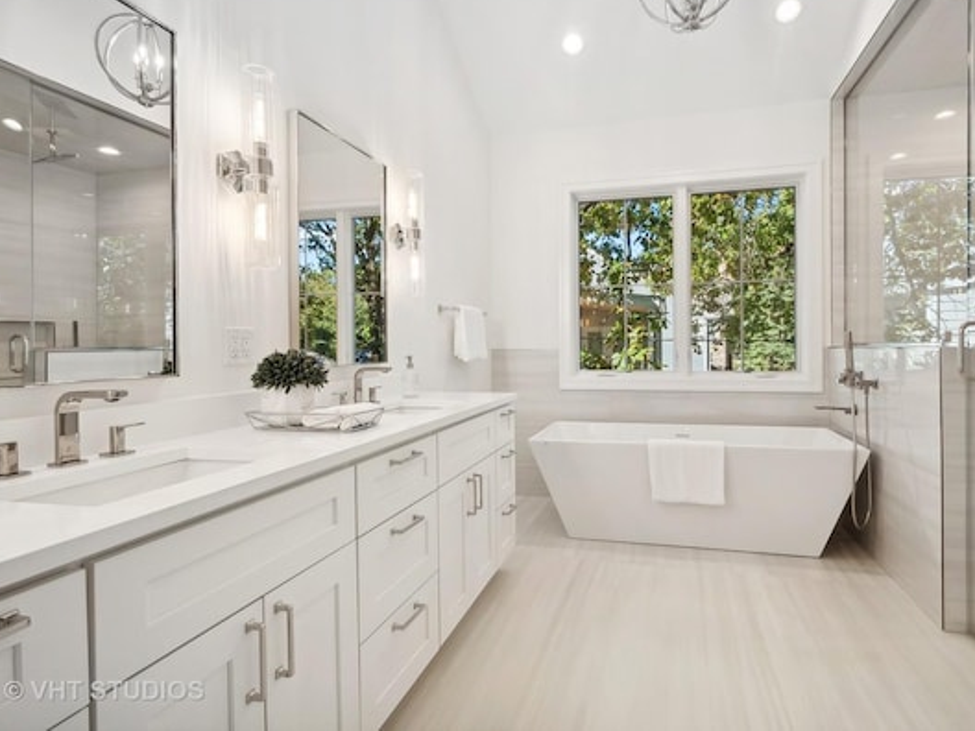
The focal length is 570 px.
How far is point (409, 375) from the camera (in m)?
2.724
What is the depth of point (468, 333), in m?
3.260
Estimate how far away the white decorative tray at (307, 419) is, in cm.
157.9
